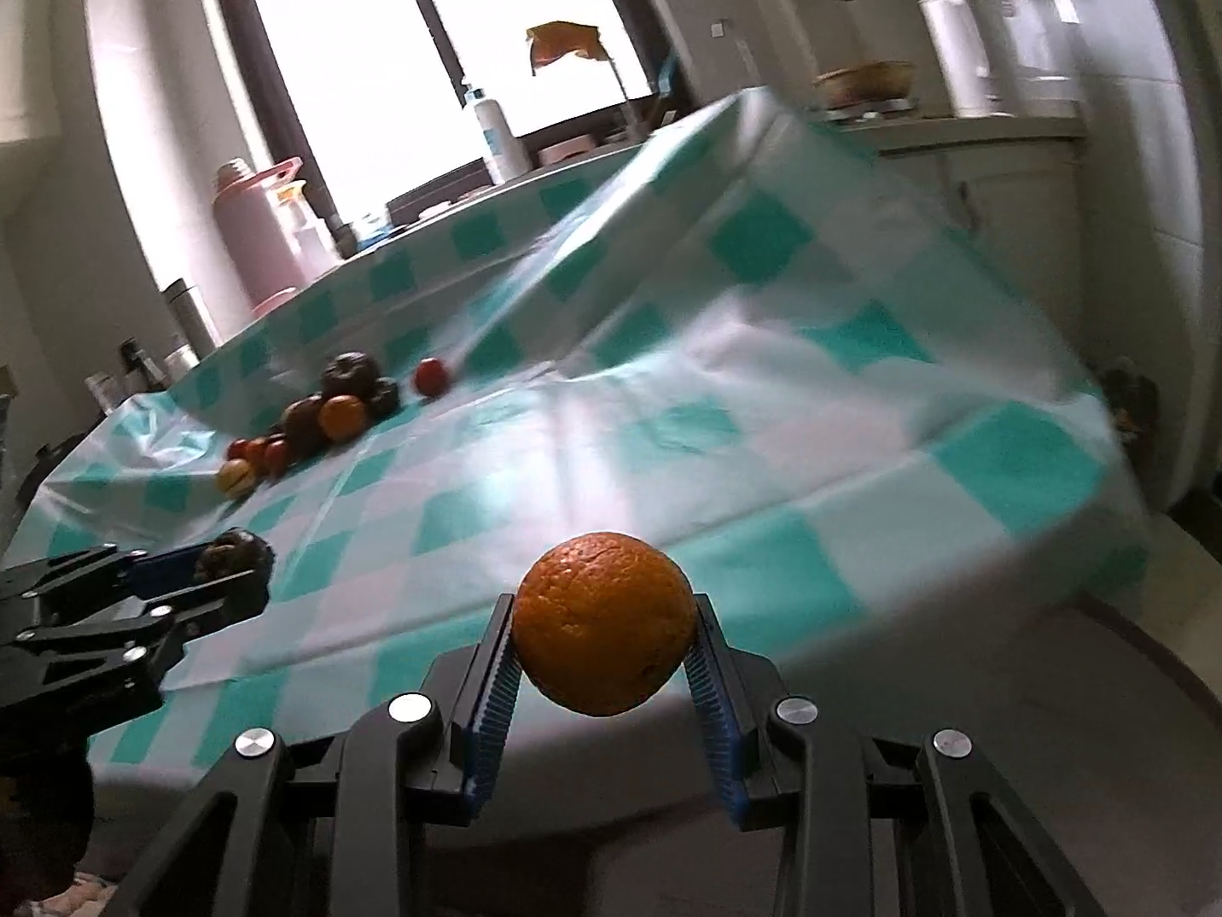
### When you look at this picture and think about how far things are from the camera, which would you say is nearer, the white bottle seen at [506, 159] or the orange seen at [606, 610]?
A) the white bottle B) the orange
B

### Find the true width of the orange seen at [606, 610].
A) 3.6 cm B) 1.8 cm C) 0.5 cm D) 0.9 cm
A

